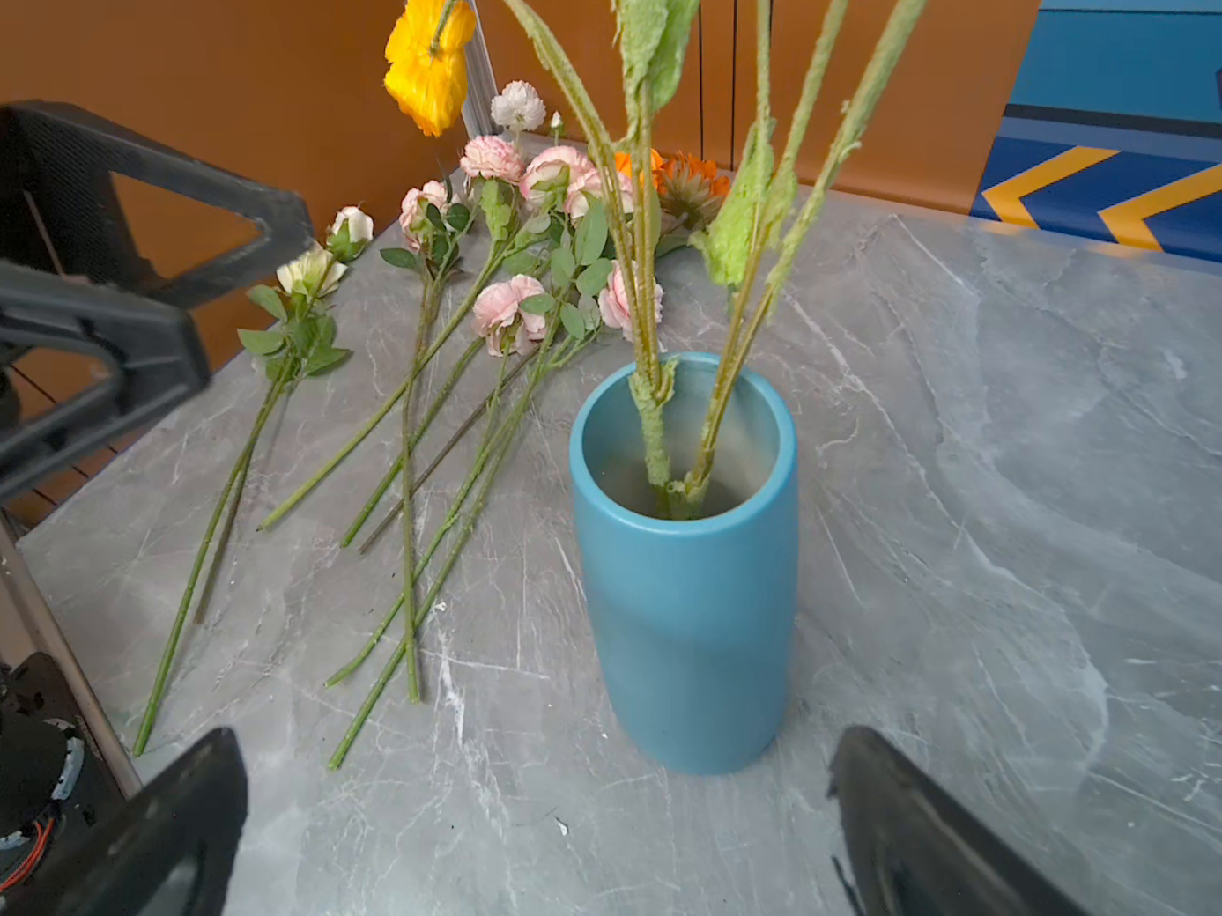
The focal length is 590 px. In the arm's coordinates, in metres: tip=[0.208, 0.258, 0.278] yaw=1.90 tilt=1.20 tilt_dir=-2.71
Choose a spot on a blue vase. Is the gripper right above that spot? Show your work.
Blue vase: pixel (688, 603)
Spot straight below the gripper: (666, 899)
Error right in the picture ≈ 0.030 m
Error up in the picture ≈ 0.059 m
Picture right, in the arm's axes = (cos(yaw), sin(yaw)) = (cos(1.90), sin(1.90)) = (-0.323, 0.946)
Picture up, in the arm's axes = (-sin(yaw), cos(yaw)) = (-0.946, -0.323)
Move = error right · picture right + error up · picture up = 0.030 · (-0.323, 0.946) + 0.059 · (-0.946, -0.323) = (-0.066, 0.009) m
Target = tip + move = (0.208, 0.258) + (-0.066, 0.009) = (0.142, 0.267) m
Distance to move = √((-0.066)² + 0.009²) = 0.067 m
Lined up (within 0.02 m)? 0.067 ≥ 0.02, so no
